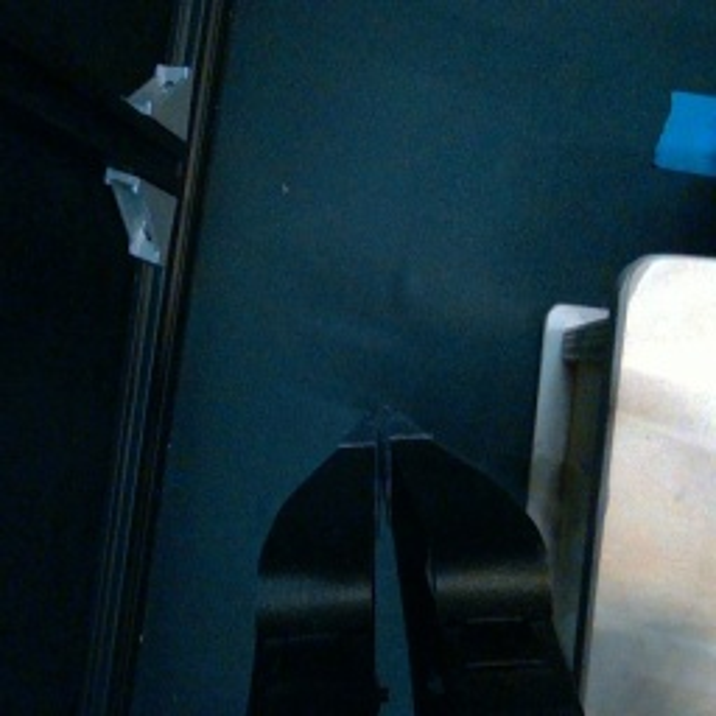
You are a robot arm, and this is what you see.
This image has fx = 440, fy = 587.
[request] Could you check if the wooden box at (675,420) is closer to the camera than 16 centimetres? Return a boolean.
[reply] true
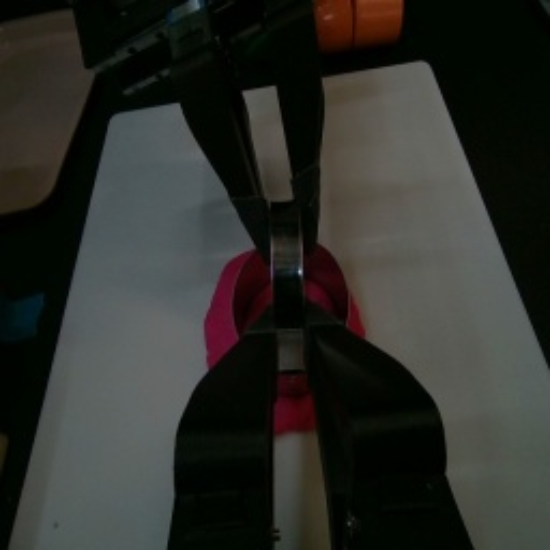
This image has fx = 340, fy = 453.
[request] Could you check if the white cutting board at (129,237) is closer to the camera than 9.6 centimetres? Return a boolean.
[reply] false
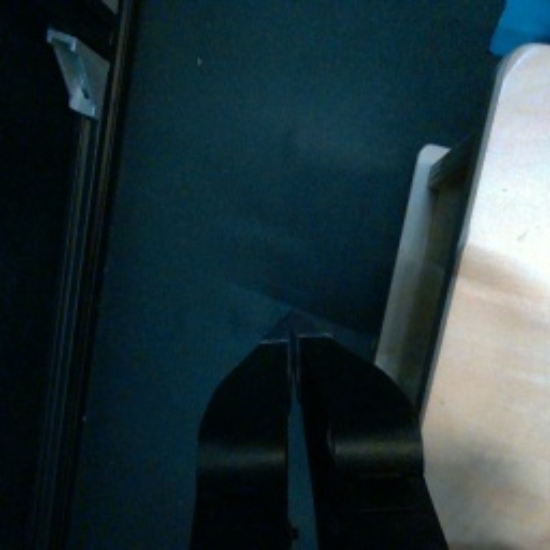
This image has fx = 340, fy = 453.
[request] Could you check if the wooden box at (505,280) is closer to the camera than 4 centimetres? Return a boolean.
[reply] false
